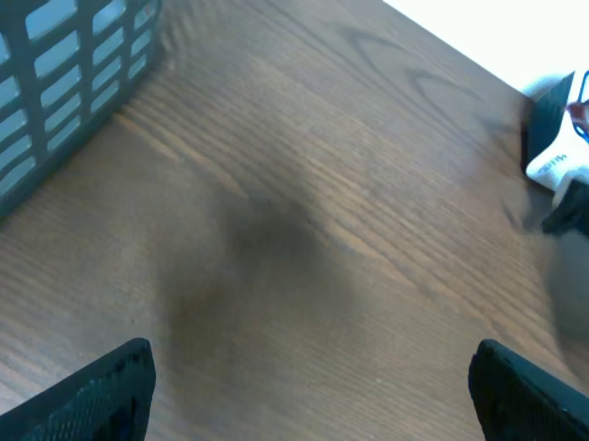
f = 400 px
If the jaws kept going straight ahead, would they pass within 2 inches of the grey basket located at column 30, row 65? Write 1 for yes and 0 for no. 0
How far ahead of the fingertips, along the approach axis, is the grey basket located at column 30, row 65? 101 millimetres
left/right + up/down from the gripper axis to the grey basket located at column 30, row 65 114 millimetres to the left, 58 millimetres up
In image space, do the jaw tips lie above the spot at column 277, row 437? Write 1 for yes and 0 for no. 1
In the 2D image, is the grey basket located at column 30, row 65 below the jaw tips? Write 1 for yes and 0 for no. 0
